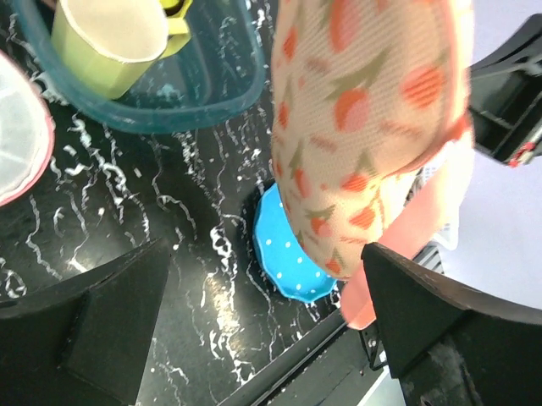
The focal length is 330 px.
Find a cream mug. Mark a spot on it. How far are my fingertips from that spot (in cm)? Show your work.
Where the fingertips would meet: pixel (268, 249), depth ≈ 14.9 cm
Cream mug: pixel (111, 42), depth ≈ 25.9 cm
Ahead = object depth - fingertip depth = 25.9 - 14.9 = 11.0 cm
Right of the fingertips ≈ -12.6 cm
Down from the fingertips ≈ -14.9 cm
Distance = √(ahead² + right² + down²) = √(11.0² + (-12.6)² + (-14.9)²) = 22.4 cm
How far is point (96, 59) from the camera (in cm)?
25.8
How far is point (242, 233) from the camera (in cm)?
45.5
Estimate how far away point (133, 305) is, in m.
0.109
